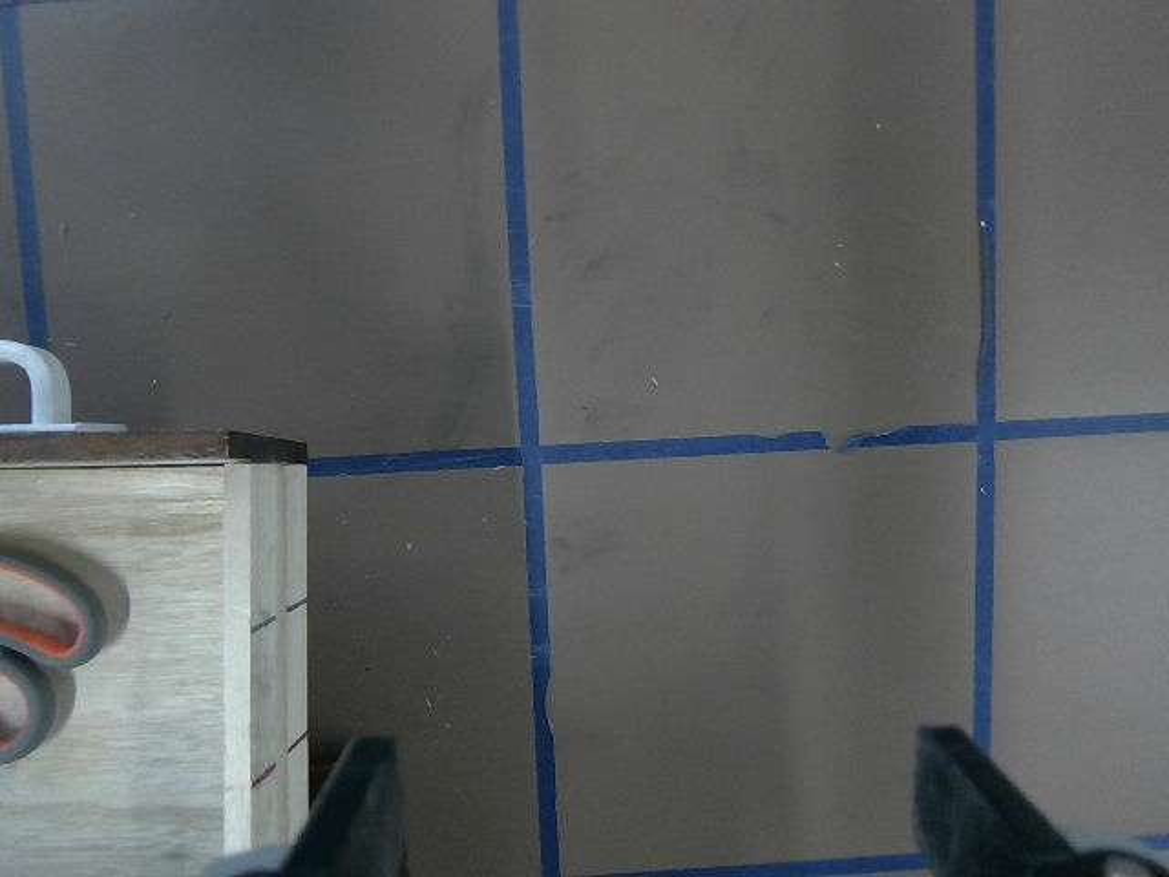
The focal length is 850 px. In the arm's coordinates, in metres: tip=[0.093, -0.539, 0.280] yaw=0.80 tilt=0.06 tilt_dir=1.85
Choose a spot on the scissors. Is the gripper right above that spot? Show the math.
Scissors: at (50, 616)
Spot straight below the gripper: (598, 525)
Offset right in the picture ≈ -0.216 m
Offset up in the picture ≈ -0.013 m
Picture right, in the arm's axes = (cos(yaw), sin(yaw)) = (cos(0.80), sin(0.80)) = (0.697, 0.717)
Picture up, in the arm's axes = (-sin(yaw), cos(yaw)) = (-0.717, 0.697)
Move = offset right · picture right + offset up · picture up = -0.216 · (0.697, 0.717) + (-0.013) · (-0.717, 0.697) = (-0.141, -0.164) m
New position = tip + move = (0.093, -0.539) + (-0.141, -0.164) = (-0.048, -0.703) m
Distance to move = √((-0.141)² + (-0.164)²) = 0.216 m
Lined up (within 0.02 m)? 0.216 ≥ 0.02, so no
